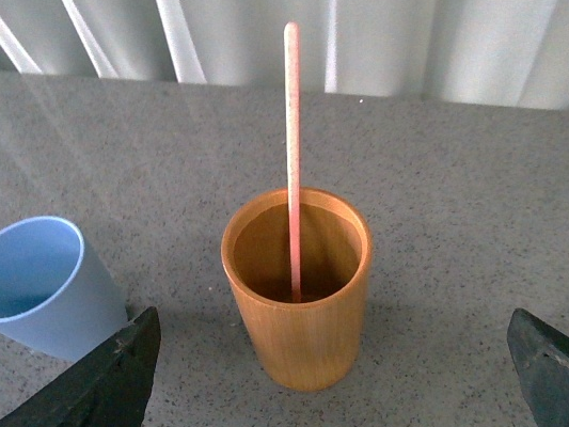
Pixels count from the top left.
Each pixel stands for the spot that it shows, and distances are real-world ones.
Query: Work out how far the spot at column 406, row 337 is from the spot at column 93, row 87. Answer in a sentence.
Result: Measured point to point, the spot at column 406, row 337 and the spot at column 93, row 87 are 20.6 in apart.
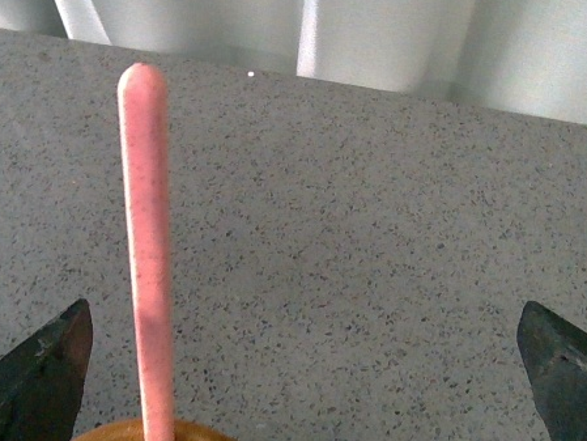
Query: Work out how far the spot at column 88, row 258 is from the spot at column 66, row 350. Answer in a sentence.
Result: Measured point to point, the spot at column 88, row 258 and the spot at column 66, row 350 are 9.2 in apart.
